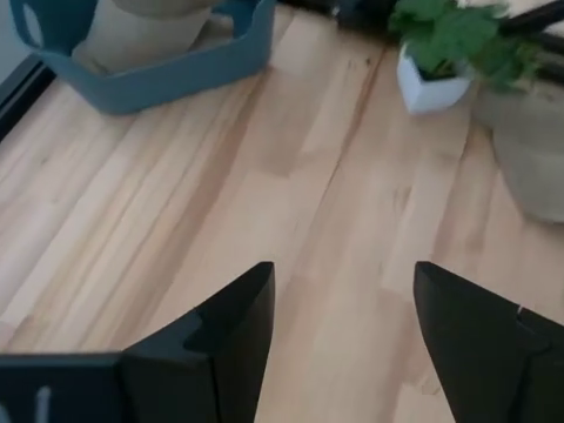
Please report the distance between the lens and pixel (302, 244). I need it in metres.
0.416 meters
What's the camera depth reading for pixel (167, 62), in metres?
0.435 meters
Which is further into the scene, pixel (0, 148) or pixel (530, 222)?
pixel (0, 148)
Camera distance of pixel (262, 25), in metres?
0.443 meters
